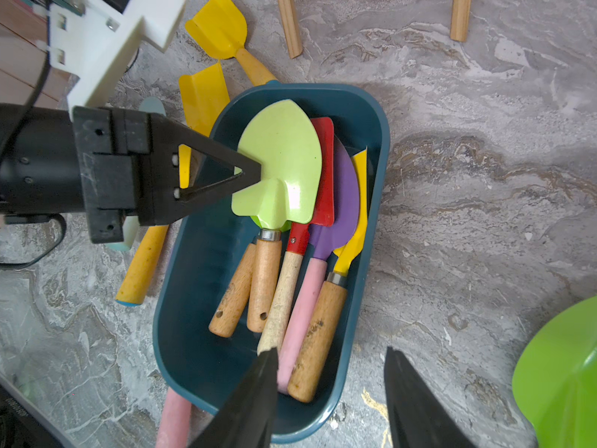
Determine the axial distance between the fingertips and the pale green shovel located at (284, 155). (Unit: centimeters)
15.3 cm
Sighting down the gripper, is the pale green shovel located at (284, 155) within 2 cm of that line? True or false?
False
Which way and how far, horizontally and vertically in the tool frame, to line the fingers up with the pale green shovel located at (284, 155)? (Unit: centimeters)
Left 4.3 cm; up 3.8 cm
